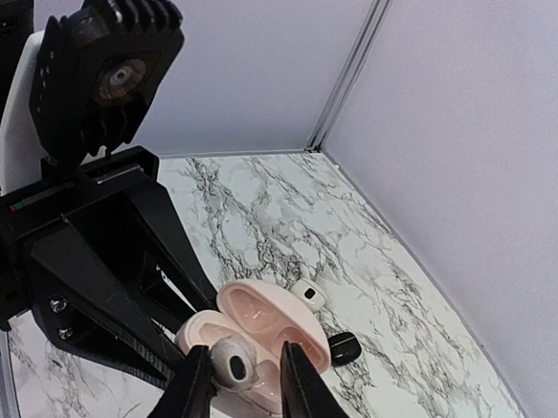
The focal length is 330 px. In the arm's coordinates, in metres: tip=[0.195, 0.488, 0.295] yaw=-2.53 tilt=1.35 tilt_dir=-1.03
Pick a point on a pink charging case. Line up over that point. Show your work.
Pink charging case: at (261, 311)
Where the gripper would land: (247, 359)
Error right in the image ≈ 0.006 m
Error up in the image ≈ 0.019 m
Image right, in the arm's axes = (cos(yaw), sin(yaw)) = (cos(-2.53), sin(-2.53)) = (-0.819, -0.574)
Image up, in the arm's axes = (-sin(yaw), cos(yaw)) = (0.574, -0.819)
Move = error right × image right + error up × image up = 0.006 × (-0.819, -0.574) + 0.019 × (0.574, -0.819) = (0.006, -0.019) m
Goal = tip + move = (0.195, 0.488) + (0.006, -0.019) = (0.201, 0.469) m
Length of the move = √(0.006² + (-0.019)²) = 0.01992 m
Already lined up (within 0.02 m)? 0.01992 < 0.02, so yes
